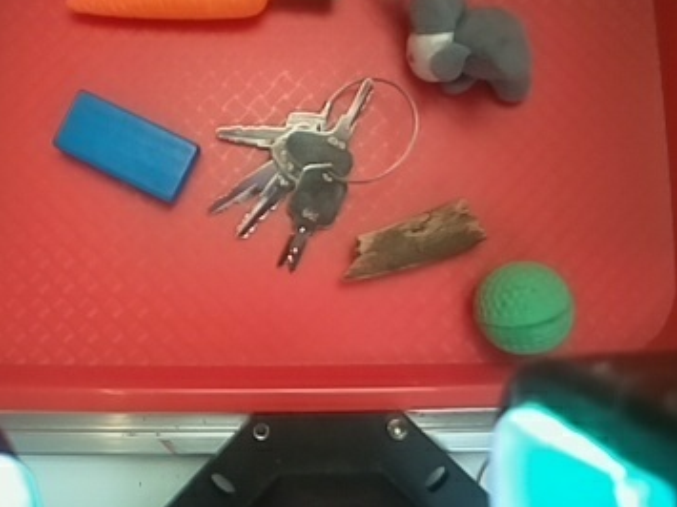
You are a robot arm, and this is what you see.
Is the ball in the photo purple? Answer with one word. No
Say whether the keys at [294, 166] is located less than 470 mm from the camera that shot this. Yes.
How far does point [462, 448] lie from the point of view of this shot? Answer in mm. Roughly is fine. Approximately 295 mm.
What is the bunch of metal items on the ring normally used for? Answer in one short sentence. They are used to open and close locks.
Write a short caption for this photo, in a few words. Assorted small objects on a red tray
